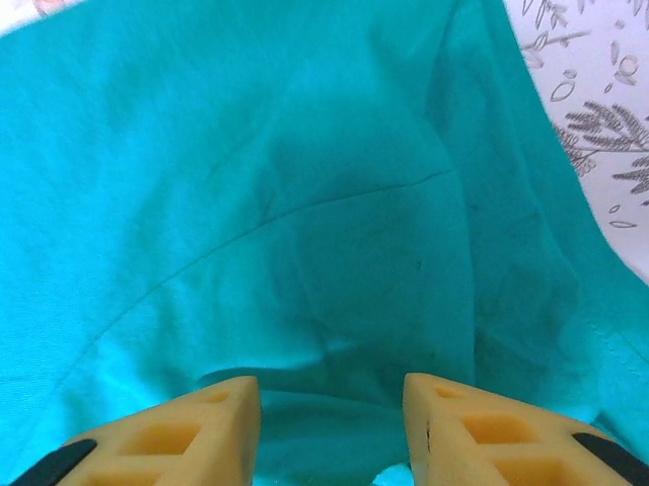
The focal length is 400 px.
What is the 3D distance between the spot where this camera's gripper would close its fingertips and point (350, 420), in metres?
0.036

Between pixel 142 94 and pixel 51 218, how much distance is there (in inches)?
1.82

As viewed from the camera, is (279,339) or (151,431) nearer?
(151,431)

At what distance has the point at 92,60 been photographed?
11.6 centimetres

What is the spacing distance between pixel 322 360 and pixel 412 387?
4.2 cm

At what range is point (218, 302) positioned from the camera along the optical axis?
0.401ft

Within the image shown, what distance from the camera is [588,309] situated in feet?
0.439

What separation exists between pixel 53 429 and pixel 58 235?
0.063 m

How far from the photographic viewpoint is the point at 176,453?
0.239 feet

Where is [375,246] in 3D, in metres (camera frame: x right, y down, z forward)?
(0.015, 0.001, 0.121)

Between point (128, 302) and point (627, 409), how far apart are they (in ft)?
0.553

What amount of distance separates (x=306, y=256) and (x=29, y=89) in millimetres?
94

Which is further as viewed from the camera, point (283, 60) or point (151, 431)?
point (283, 60)

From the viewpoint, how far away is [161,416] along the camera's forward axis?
0.236 ft

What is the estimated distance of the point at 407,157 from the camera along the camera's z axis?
118 millimetres

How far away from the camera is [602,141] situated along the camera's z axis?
0.134m

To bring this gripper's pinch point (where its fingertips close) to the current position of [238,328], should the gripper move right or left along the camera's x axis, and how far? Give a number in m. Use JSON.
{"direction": "left", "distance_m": 0.029}

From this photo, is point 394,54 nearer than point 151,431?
No

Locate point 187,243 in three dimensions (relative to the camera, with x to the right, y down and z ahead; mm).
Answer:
(-43, 0, 120)

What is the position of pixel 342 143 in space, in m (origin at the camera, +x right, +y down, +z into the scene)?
(0.004, -0.030, 0.118)

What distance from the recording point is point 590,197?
13.5 centimetres

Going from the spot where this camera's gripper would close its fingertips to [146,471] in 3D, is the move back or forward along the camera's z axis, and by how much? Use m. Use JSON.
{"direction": "back", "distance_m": 0.035}

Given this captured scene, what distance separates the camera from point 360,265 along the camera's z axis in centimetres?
12.1

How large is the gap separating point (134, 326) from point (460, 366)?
0.336 ft

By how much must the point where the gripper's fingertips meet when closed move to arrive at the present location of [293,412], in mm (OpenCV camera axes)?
(-12, 17, 29)
